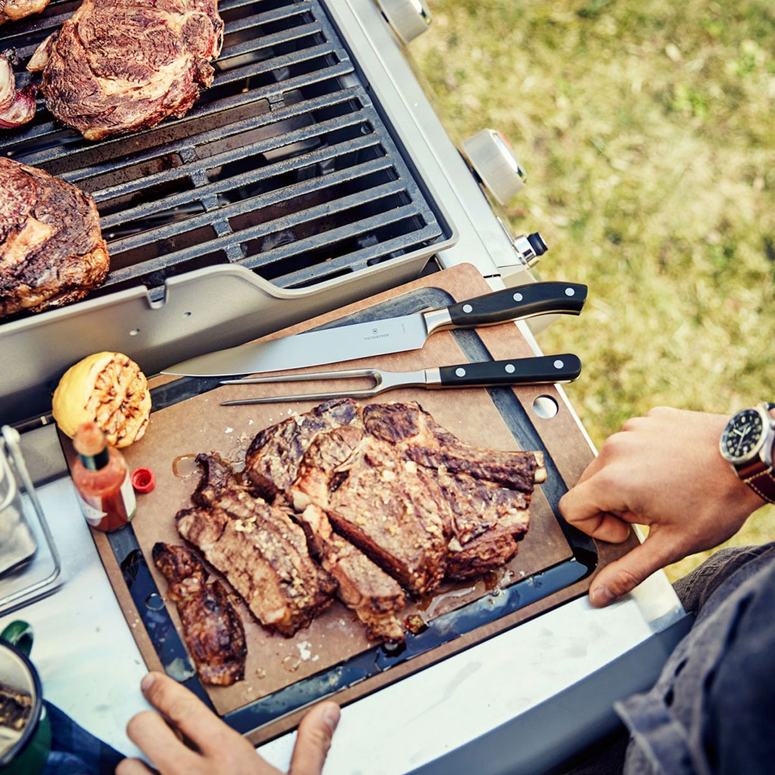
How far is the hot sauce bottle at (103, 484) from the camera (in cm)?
86.2
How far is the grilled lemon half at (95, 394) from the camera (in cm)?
89.2
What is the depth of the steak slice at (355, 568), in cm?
89.0
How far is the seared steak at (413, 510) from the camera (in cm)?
92.1
